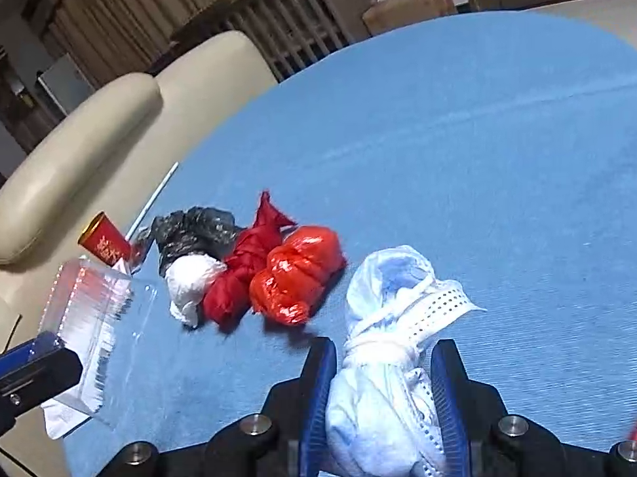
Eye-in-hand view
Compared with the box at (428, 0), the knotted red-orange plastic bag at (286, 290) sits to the left in the photo.
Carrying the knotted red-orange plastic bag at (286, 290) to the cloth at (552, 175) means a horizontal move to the right in the frame.
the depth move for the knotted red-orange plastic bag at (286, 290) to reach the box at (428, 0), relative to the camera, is farther
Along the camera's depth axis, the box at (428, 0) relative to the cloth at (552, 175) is farther.
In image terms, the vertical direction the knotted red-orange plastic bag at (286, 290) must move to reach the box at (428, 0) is up.
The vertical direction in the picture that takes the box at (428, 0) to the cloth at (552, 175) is down.
